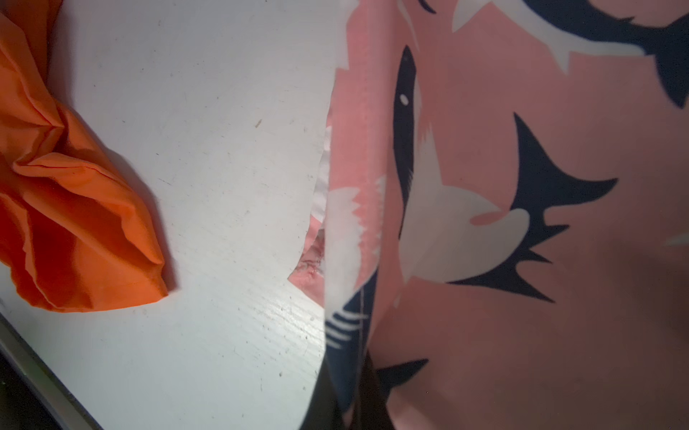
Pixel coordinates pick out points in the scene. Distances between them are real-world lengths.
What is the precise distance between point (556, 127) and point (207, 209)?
0.240 metres

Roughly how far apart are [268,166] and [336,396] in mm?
156

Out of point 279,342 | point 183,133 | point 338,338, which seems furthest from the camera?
point 183,133

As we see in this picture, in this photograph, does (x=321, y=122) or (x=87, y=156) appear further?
(x=87, y=156)

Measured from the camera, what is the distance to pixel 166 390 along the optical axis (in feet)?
0.643

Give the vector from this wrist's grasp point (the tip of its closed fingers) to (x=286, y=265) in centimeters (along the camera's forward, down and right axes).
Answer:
(8.0, -1.5, -4.2)

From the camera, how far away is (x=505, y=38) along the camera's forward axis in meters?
0.136

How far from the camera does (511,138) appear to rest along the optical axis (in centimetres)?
13.4

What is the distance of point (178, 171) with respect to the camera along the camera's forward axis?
0.694ft

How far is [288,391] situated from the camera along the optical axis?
0.546ft

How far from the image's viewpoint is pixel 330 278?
0.069 metres

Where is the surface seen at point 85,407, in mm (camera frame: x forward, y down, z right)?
(221, 166, -237)

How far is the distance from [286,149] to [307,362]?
0.142m

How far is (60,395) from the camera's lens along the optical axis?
9.09 inches

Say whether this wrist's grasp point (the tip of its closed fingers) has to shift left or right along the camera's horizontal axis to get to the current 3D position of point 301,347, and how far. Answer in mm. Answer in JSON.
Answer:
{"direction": "left", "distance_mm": 31}

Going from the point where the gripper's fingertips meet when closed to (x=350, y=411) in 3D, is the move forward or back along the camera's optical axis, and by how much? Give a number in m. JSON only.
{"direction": "back", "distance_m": 0.034}

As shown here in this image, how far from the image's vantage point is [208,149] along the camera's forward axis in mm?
204

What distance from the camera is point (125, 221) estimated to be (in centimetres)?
21.0

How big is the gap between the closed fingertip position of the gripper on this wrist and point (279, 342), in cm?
9.7

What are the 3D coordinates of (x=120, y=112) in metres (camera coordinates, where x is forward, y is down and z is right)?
(0.239, -0.093, -0.222)

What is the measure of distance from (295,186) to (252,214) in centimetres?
4.1

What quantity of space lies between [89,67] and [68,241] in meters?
0.175

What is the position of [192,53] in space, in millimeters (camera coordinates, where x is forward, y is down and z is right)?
(219, -135, -138)

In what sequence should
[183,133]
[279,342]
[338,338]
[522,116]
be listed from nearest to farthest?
[338,338], [522,116], [279,342], [183,133]

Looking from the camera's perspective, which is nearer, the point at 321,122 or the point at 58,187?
the point at 321,122

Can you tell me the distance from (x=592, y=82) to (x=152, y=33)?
0.352 meters

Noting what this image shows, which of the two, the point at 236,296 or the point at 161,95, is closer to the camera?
the point at 236,296
